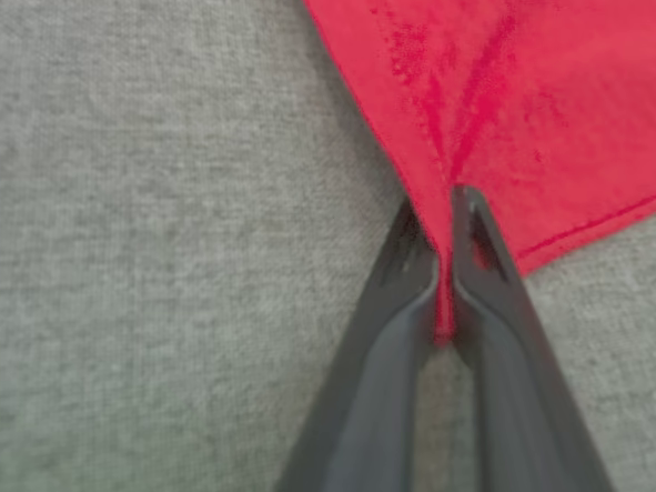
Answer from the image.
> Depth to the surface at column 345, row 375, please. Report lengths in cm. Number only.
6.8
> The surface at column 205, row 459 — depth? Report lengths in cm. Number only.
7.7
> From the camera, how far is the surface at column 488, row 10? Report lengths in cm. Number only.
10.6
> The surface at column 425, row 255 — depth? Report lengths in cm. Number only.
8.4
